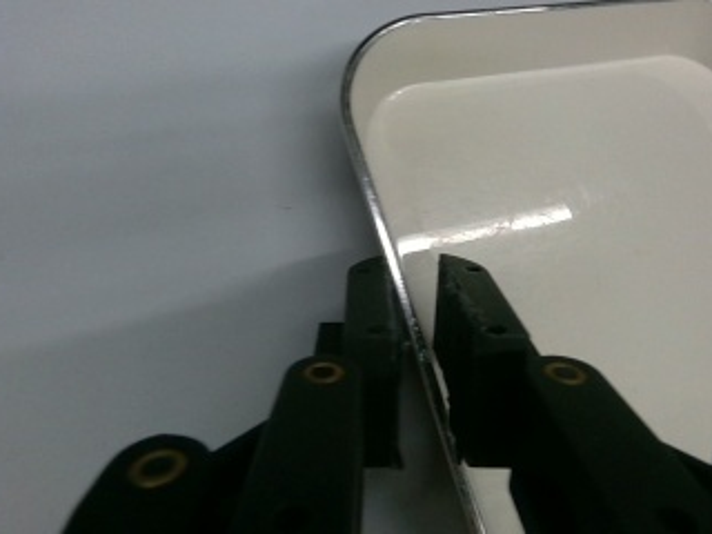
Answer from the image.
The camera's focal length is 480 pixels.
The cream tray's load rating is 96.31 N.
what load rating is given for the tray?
96.31 N
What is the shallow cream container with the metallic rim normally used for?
holding or carrying items
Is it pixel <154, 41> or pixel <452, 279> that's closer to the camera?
pixel <452, 279>
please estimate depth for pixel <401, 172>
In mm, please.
116
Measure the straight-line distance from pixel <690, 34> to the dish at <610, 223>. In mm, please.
77
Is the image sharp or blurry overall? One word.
blurry
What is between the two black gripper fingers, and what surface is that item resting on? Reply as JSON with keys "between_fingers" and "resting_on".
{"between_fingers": "tray rim", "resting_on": "pale tabletop"}
